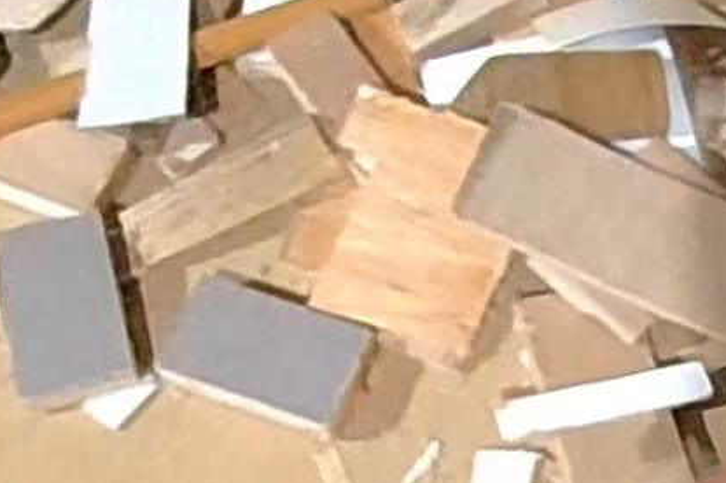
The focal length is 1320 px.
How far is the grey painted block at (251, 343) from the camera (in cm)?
51.3
